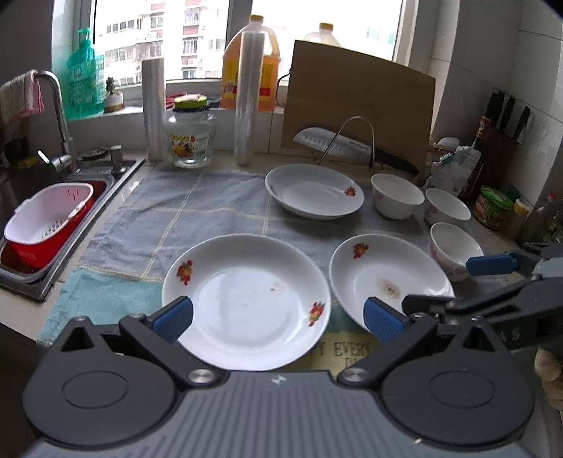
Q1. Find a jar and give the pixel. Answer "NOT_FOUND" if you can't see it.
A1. [191, 141]

